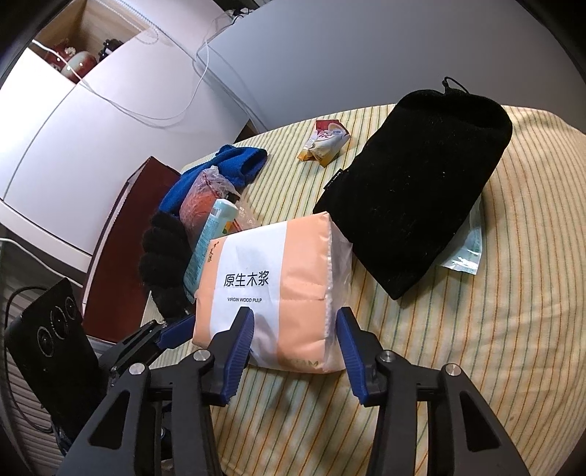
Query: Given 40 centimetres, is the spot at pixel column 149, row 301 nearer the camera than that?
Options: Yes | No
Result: Yes
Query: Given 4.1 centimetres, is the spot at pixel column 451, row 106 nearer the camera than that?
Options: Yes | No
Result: No
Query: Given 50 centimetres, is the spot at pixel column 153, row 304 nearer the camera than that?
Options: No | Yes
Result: Yes
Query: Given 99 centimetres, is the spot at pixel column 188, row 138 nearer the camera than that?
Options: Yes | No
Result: Yes
